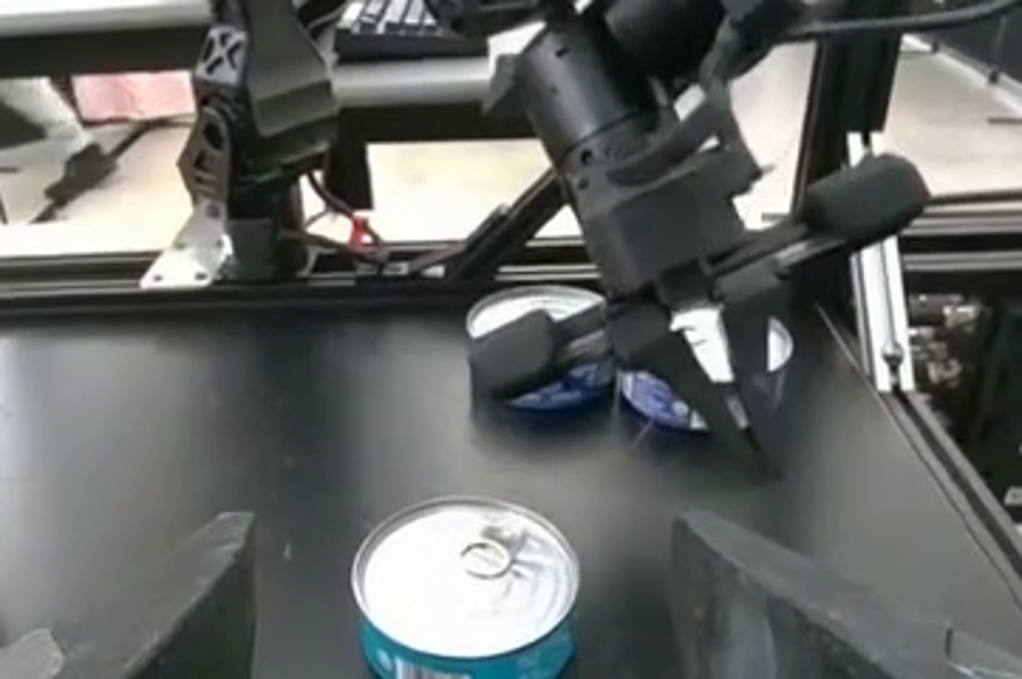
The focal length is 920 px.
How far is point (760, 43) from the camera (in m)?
0.332
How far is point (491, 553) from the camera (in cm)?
36.1
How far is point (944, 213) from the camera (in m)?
0.635
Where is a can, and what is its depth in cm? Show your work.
Position in the image: (468, 564)
Edge pixels: (358, 605), (573, 605)
Size in pixels = 573 - 358 = 215 px
Physical size ~ 7.9 cm
Distance = focal length * physical size / size in pixels = 920 * 7.9 / 215 = 33.8 cm
